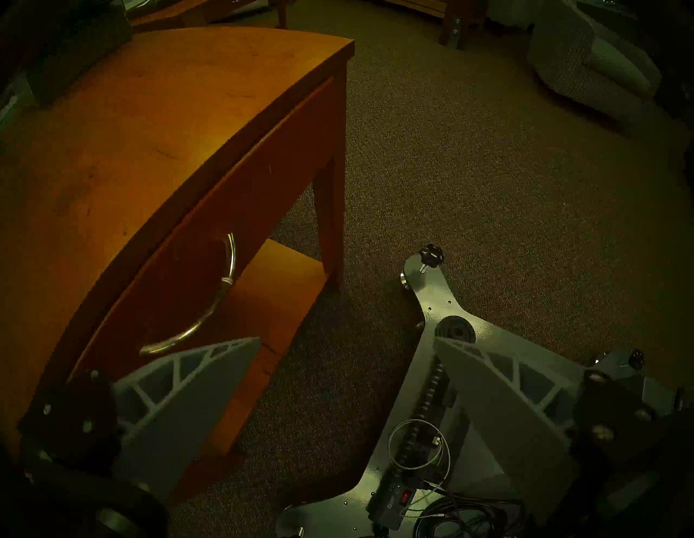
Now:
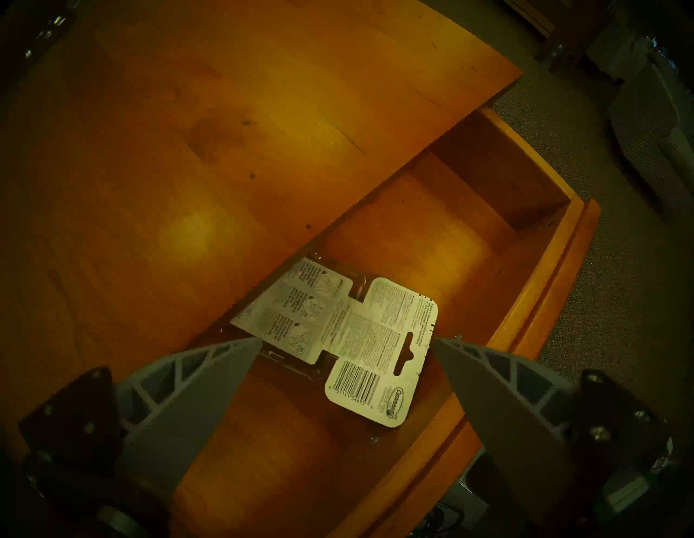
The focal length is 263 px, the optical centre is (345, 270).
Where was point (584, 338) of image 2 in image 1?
[588, 276]
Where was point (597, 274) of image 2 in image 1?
[574, 211]
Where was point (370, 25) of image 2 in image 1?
[198, 63]
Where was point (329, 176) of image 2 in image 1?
[145, 184]
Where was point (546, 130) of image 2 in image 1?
[471, 102]
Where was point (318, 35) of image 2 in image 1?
[153, 90]
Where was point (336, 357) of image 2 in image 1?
hidden
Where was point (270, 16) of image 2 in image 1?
[120, 92]
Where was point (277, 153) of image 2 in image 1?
[108, 186]
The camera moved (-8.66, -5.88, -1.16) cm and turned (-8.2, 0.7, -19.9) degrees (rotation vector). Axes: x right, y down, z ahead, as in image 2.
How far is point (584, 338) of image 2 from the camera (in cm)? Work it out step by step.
Match in image 1: (588, 276)
Lens distortion: too large to triangulate
Estimated depth ≈ 85.2 cm
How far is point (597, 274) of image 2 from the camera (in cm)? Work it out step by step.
Match in image 1: (574, 211)
Lens distortion: too large to triangulate
Estimated depth ≈ 95.0 cm
